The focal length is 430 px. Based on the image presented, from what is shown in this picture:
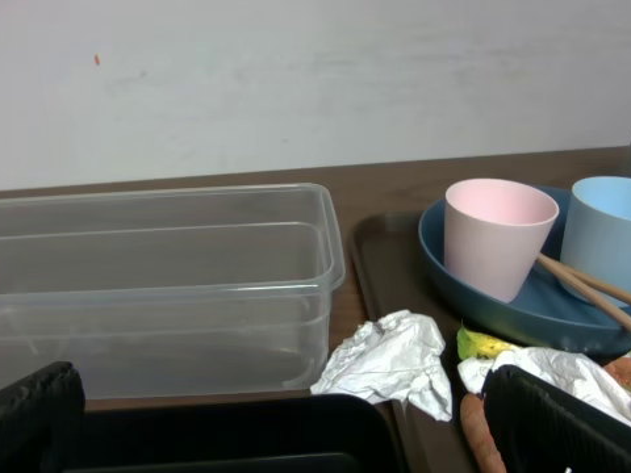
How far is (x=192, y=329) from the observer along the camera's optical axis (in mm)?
249

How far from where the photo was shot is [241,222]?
34.8 cm

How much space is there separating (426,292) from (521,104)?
36.7 centimetres

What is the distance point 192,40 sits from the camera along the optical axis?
510mm

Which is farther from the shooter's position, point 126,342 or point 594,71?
point 594,71

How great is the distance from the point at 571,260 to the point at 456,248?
93mm

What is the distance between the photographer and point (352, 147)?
0.60 m

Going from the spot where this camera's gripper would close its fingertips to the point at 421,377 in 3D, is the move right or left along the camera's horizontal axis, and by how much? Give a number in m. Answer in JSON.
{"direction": "right", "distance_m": 0.073}

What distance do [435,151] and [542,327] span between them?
1.245 ft

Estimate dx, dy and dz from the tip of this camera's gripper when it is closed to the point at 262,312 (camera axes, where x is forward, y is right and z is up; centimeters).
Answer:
(14.9, -2.3, -0.9)

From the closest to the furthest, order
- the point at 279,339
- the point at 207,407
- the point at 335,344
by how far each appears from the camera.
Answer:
the point at 207,407 < the point at 279,339 < the point at 335,344

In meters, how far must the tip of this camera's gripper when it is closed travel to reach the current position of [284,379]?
0.20

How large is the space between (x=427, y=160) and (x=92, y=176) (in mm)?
480

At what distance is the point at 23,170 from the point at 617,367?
68.0cm

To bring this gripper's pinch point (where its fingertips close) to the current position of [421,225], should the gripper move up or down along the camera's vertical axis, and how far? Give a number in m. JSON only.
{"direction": "up", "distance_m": 0.044}

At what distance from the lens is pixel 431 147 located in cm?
61.5

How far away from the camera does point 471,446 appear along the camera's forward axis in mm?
239

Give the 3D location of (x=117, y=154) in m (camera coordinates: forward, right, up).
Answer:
(0.573, -0.275, 0.114)

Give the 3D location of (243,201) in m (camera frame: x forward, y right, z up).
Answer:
(0.338, -0.058, 0.028)

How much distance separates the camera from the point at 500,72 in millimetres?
571

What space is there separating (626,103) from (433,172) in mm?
285

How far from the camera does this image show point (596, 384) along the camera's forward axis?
9.29 inches

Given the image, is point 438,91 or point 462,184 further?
point 438,91

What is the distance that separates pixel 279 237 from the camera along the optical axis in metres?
0.35

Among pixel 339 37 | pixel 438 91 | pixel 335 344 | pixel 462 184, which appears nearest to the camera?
pixel 335 344

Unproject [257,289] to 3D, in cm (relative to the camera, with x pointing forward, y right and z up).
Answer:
(23.3, -3.3, -2.9)
